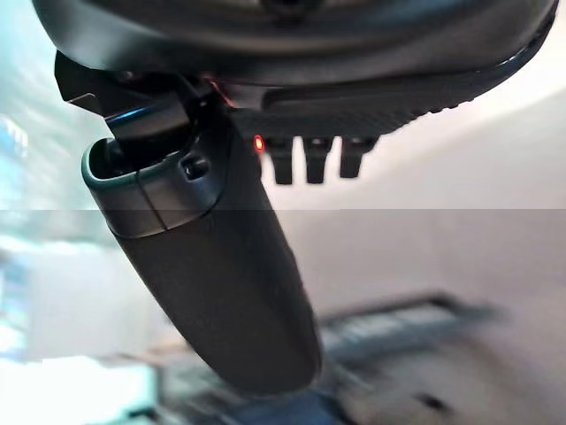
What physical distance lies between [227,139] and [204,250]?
0.088 ft

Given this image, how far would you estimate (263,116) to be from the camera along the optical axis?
7.1 cm

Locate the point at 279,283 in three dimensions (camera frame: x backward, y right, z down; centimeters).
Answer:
(-7.6, -0.1, 1.8)

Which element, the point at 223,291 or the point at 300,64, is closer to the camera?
the point at 300,64

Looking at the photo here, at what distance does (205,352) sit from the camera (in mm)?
79

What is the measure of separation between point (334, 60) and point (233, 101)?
0.084ft

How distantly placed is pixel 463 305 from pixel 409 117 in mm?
482

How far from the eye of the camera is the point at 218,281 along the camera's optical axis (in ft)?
0.226

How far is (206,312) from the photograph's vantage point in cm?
7.3

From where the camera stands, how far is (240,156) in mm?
65

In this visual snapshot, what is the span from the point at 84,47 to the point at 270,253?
5.7 centimetres

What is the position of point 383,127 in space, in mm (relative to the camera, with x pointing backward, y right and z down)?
(-70, 27, -25)

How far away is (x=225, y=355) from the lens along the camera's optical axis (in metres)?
0.080

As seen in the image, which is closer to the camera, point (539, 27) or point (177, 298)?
point (539, 27)

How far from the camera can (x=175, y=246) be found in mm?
63

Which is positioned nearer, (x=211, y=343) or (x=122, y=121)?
(x=122, y=121)

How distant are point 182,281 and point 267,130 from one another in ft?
0.160

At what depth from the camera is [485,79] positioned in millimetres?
53

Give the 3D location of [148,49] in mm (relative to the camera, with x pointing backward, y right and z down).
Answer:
(-45, -23, -29)

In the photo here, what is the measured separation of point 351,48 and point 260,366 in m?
0.087

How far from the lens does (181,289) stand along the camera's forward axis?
6.9 cm
